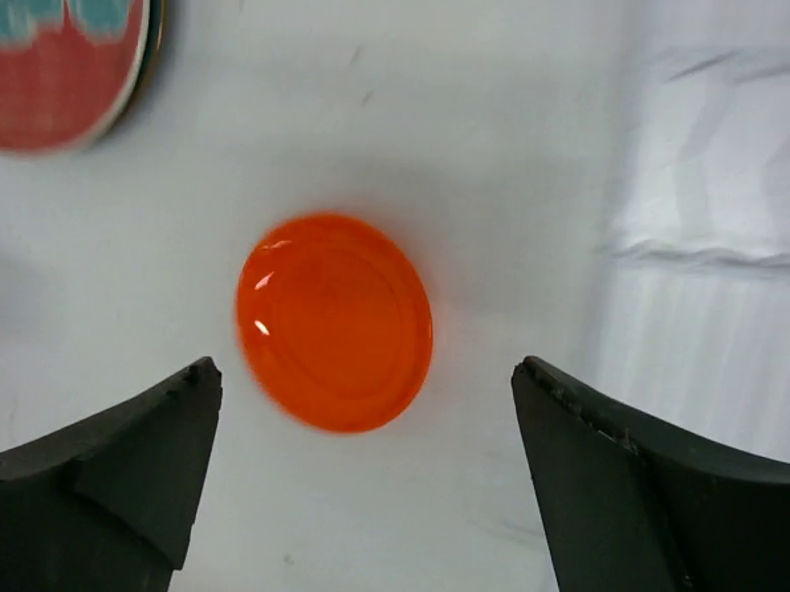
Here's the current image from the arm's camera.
jaw tip to the loose orange plate located at (336,322) distance: 213 mm
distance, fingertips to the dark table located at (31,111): not found
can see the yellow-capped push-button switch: N
